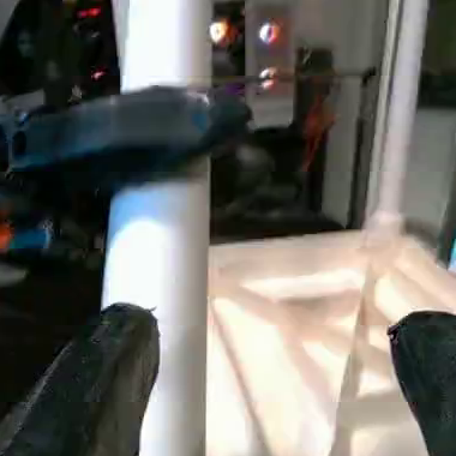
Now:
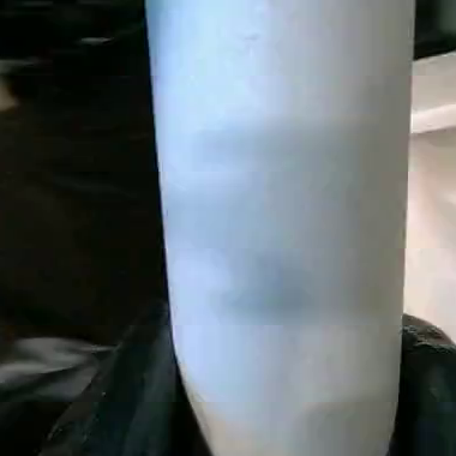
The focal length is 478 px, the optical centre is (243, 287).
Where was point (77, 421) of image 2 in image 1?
on the gripper
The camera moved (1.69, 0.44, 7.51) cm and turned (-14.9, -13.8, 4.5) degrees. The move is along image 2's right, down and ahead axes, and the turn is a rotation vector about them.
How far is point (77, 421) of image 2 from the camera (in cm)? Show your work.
Match in image 1: it moves with the camera, so can't triangulate
Depth ≈ 6.7 cm
